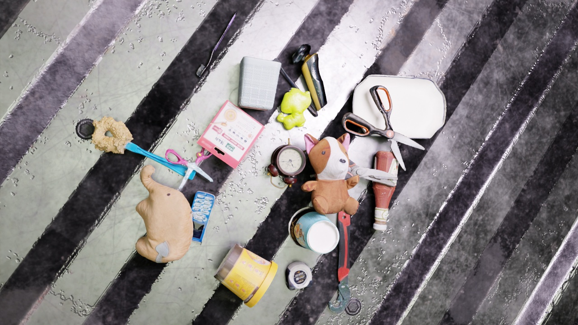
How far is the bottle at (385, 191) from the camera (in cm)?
107.9
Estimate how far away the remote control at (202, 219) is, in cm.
99.7
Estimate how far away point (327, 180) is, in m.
0.926
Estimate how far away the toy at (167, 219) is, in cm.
95.0
